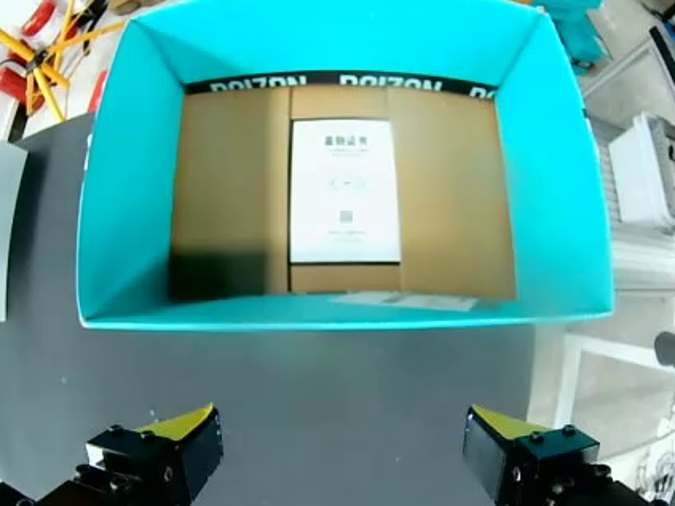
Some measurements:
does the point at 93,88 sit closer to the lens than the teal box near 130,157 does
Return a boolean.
false
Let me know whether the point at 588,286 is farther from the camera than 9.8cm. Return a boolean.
true
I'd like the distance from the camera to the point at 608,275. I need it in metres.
0.200m
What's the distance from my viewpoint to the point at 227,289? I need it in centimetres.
34.8cm
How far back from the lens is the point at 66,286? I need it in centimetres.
35.4cm
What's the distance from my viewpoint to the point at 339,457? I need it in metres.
0.327m
